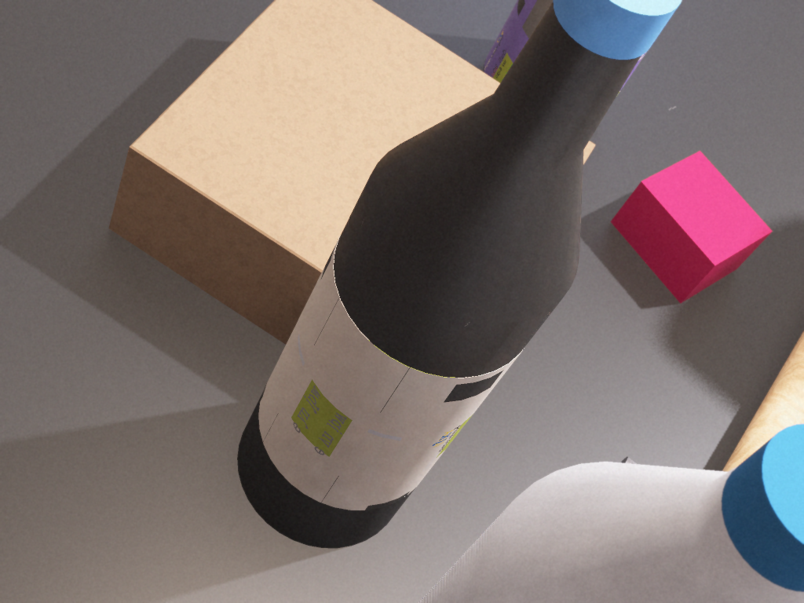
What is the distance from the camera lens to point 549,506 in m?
0.32

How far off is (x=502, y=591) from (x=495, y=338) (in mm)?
133

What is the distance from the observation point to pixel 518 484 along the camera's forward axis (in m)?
0.62

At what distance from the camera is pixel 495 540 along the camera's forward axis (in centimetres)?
32.3

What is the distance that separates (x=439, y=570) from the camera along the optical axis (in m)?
0.58

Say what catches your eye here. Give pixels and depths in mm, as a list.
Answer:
- block (689, 226): 690 mm

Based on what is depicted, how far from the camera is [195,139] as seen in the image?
22.94 inches

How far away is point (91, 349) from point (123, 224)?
0.06 metres

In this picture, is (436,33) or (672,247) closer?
(672,247)

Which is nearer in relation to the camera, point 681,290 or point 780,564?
point 780,564

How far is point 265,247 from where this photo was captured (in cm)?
57.3

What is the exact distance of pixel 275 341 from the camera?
61.5cm

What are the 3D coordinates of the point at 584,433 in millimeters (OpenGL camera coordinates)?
(88, -63, -644)

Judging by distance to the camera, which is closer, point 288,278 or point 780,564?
point 780,564

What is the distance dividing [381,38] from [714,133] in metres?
0.24

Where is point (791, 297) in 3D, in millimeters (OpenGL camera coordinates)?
(216, 2, -739)

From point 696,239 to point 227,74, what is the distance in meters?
0.25

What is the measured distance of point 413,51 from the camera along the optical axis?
2.154ft
